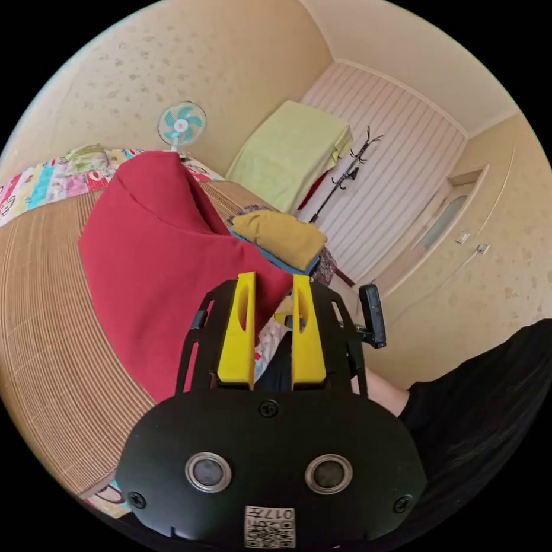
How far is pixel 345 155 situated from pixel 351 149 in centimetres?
13.4

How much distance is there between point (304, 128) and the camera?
4.900 ft

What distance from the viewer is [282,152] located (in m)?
1.64

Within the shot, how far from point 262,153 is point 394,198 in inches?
67.79

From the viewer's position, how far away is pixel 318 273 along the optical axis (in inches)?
29.54

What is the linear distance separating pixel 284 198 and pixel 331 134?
964 millimetres

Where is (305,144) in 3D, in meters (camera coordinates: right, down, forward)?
(0.331, -1.493, 1.556)

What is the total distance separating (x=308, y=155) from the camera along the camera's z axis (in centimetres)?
158.8

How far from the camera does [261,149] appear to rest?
1.68 metres

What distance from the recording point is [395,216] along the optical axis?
175.0 cm

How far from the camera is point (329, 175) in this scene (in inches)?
72.69

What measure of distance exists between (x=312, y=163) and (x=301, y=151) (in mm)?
198

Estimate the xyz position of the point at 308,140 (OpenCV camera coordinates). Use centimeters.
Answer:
(37.2, -154.4, 153.1)

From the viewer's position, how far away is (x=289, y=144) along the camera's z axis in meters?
1.59

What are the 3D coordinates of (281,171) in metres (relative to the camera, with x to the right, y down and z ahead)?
(0.062, -1.208, 1.715)

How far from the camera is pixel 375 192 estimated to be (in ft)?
5.71
